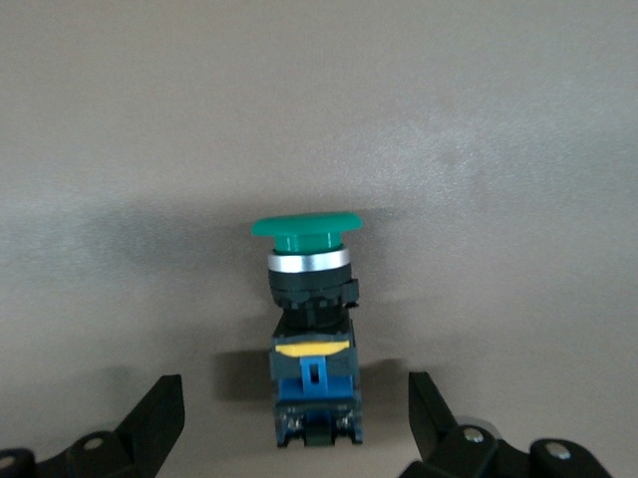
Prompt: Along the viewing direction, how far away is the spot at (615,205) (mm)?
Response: approx. 152 mm

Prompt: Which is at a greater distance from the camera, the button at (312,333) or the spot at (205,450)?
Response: the spot at (205,450)

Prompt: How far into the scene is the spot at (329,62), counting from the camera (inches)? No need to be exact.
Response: approx. 6 in

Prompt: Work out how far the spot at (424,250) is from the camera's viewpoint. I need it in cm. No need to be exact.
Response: approx. 16 cm

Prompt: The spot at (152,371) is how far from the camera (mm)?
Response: approx. 164 mm

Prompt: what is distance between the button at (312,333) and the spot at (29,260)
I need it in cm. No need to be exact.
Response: approx. 13 cm

